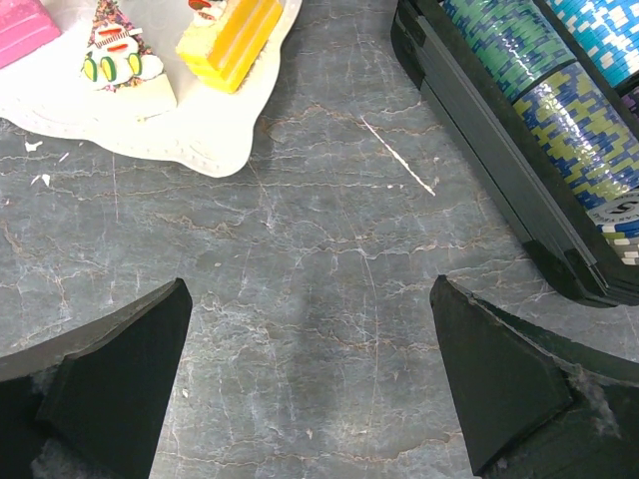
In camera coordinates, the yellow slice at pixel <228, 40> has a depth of 9.7 inches.
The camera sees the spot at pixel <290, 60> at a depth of 11.2 inches.
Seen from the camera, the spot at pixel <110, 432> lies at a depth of 3.6 inches.
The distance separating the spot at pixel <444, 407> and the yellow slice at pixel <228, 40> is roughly 9.5 inches.
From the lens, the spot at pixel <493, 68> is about 8.9 inches away.
